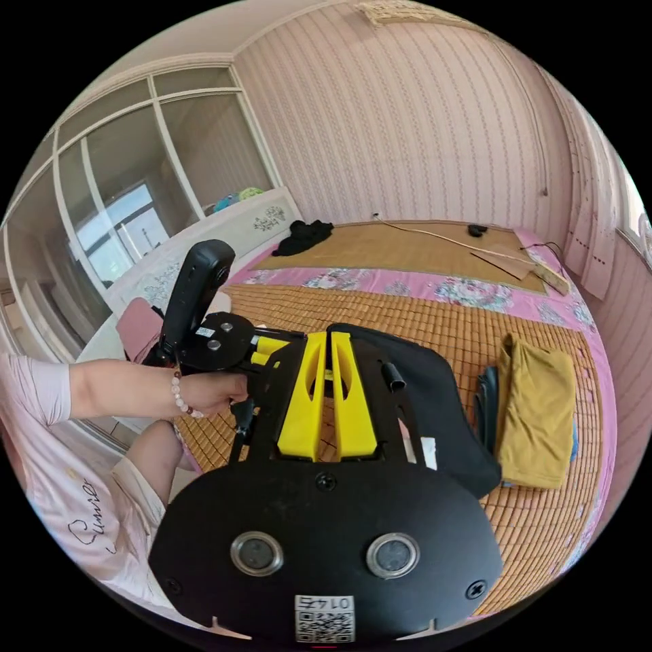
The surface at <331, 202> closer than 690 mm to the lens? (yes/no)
no
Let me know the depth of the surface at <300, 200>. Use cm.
Estimated at 171.4 cm.
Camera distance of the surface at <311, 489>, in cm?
Roughly 4.2 cm from the viewpoint.
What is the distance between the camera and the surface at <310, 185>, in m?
The surface at <310, 185> sits about 1.551 m away.
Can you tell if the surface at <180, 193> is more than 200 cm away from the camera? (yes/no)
no
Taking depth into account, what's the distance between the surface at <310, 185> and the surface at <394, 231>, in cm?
Roughly 103.3 cm in a straight line.
